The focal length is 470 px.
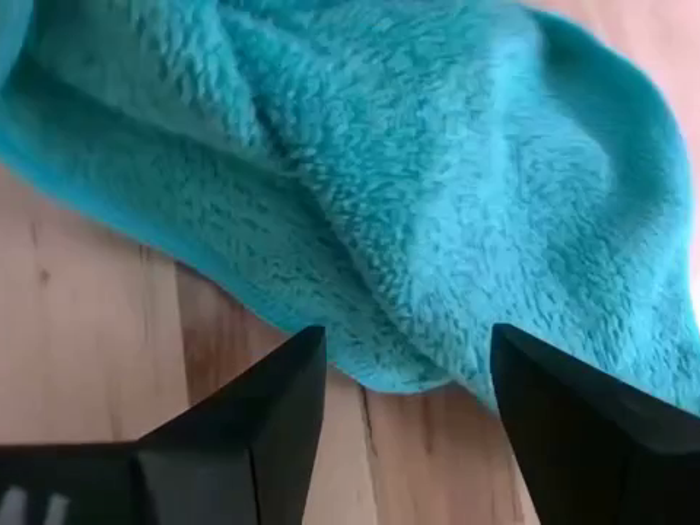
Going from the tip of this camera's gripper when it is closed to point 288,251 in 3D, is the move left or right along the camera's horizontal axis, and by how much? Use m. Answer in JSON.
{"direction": "left", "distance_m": 0.031}

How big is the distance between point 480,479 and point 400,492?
2.5 centimetres

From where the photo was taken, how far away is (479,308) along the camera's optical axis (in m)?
0.131

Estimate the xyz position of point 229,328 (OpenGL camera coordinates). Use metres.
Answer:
(-0.031, -0.017, -0.126)

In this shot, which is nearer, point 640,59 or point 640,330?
point 640,330

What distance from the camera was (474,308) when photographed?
130mm

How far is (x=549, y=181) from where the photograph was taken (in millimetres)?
147

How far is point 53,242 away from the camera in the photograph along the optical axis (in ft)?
0.392

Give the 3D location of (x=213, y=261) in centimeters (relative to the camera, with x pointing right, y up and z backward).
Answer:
(-3.5, 0.0, -12.4)

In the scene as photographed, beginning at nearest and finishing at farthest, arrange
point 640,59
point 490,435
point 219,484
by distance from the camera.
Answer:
point 219,484
point 490,435
point 640,59

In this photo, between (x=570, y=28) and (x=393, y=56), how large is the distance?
0.247ft

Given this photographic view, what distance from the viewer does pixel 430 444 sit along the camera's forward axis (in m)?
0.132

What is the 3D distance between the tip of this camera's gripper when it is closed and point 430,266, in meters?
0.026

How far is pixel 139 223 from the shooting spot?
12.2 cm

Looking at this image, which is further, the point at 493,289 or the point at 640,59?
the point at 640,59

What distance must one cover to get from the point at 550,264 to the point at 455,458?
2.51 inches

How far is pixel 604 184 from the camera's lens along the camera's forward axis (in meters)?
0.151

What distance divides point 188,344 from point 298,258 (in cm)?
3.5

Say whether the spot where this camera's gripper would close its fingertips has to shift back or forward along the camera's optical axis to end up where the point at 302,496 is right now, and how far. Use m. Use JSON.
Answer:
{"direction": "back", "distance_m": 0.023}

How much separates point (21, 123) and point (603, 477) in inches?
5.61

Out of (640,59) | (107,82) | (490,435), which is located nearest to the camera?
(107,82)

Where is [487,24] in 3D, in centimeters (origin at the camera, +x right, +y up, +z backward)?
(4.3, 7.4, -14.4)

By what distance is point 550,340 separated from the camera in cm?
13.5

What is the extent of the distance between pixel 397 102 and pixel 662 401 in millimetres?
94

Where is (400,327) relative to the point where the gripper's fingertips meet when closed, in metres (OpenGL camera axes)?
(-0.002, 0.002, -0.017)

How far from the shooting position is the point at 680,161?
156mm
